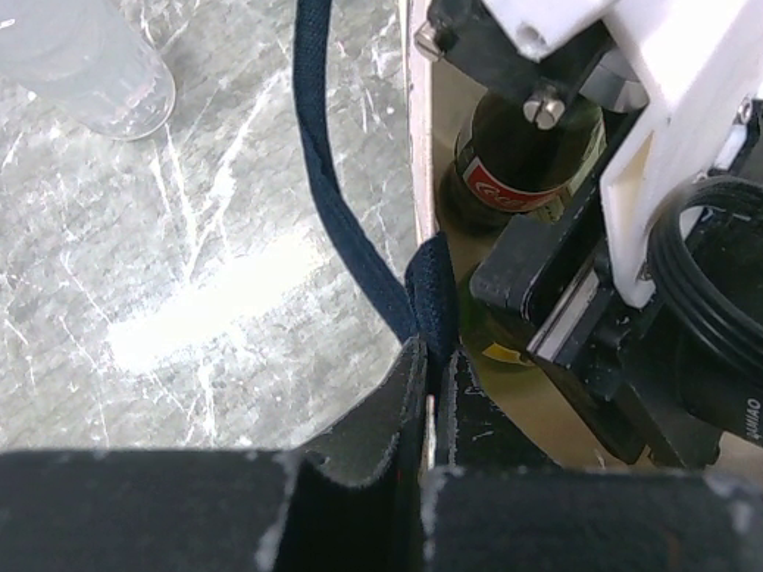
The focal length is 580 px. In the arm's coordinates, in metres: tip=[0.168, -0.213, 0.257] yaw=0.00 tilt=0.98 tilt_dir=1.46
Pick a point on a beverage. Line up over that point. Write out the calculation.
Beverage: at (66, 46)
Going straight down, the gripper lands at: (398, 343)
Error right in the picture ≈ -0.165 m
Error up in the picture ≈ 0.138 m
Picture right, in the arm's axes = (cos(yaw), sin(yaw)) = (cos(0.00), sin(0.00)) = (1.000, 0.000)
Picture up, in the arm's axes = (-sin(yaw), cos(yaw)) = (0.000, 1.000)
Move = error right × picture right + error up × picture up = -0.165 × (1.000, 0.000) + 0.138 × (0.000, 1.000) = (-0.165, 0.138) m
New position = tip + move = (0.168, -0.213) + (-0.165, 0.138) = (0.003, -0.075) m
Length of the move = √((-0.165)² + 0.138²) = 0.215 m
Lined up already (within 0.02 m)? 0.215 ≥ 0.02, so no
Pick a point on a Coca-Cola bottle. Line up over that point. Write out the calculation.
Coca-Cola bottle: at (512, 168)
Going straight down, the gripper lands at: (398, 343)
Error right in the picture ≈ 0.039 m
Error up in the picture ≈ 0.077 m
Picture right, in the arm's axes = (cos(yaw), sin(yaw)) = (cos(0.00), sin(0.00)) = (1.000, 0.000)
Picture up, in the arm's axes = (-sin(yaw), cos(yaw)) = (0.000, 1.000)
Move = error right × picture right + error up × picture up = 0.039 × (1.000, 0.000) + 0.077 × (0.000, 1.000) = (0.039, 0.077) m
New position = tip + move = (0.168, -0.213) + (0.039, 0.077) = (0.207, -0.136) m
Length of the move = √(0.039² + 0.077²) = 0.086 m
Lined up already (within 0.02 m)? 0.086 ≥ 0.02, so no
